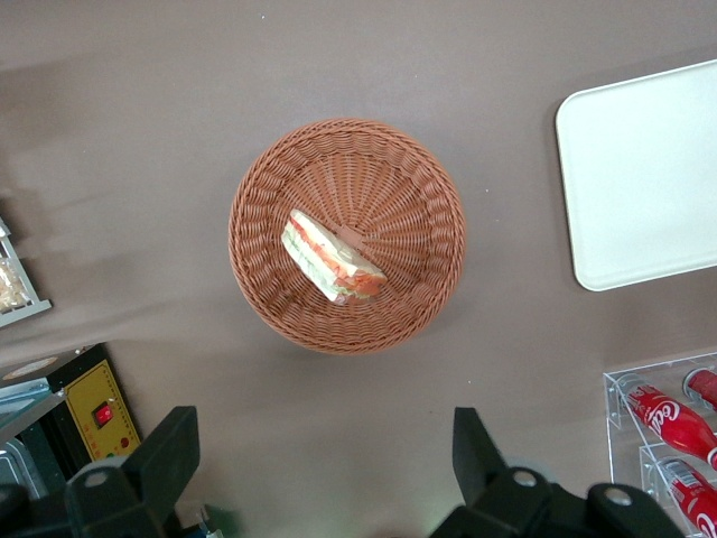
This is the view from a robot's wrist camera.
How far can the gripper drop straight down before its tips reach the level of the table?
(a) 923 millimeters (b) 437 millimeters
b
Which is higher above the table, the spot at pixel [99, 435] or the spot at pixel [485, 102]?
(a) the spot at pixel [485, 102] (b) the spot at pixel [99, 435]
b
